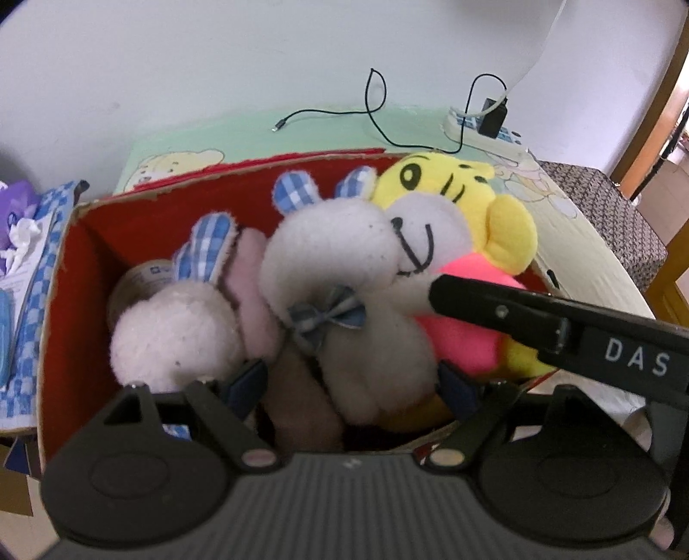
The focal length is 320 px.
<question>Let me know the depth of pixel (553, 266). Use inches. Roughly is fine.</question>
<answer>15</answer>
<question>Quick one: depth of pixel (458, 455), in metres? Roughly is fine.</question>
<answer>0.06</answer>
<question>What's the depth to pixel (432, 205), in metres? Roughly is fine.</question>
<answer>0.19</answer>
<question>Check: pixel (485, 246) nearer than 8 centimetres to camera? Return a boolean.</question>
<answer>false</answer>
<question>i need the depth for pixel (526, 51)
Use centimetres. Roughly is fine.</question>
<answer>52</answer>
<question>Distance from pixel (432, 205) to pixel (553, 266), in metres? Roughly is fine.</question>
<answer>0.30</answer>
